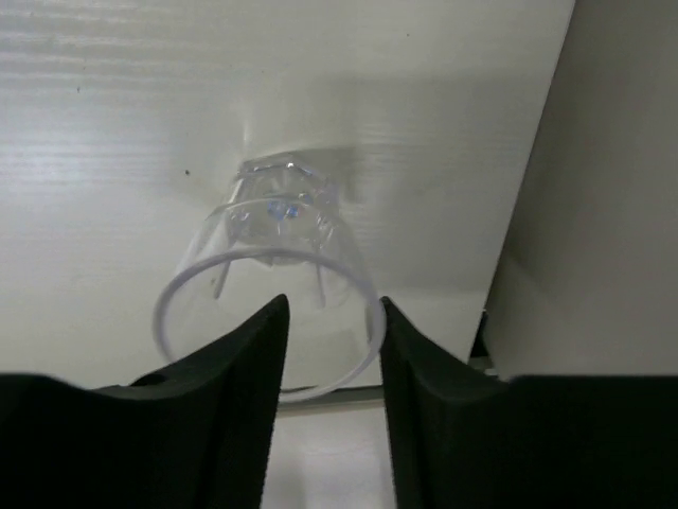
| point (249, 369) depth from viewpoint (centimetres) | 9 |
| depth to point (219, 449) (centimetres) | 7 |
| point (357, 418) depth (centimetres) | 26 |
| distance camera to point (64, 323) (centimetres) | 20 |
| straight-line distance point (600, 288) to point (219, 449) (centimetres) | 16 |
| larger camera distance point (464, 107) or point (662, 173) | point (464, 107) |
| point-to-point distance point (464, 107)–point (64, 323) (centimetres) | 21 |
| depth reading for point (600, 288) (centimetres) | 16 |
